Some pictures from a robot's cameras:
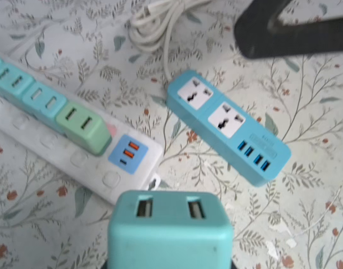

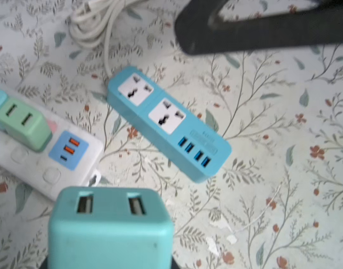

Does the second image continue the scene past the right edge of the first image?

Yes.

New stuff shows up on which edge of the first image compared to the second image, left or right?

Left.

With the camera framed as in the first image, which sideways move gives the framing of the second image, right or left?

Right.

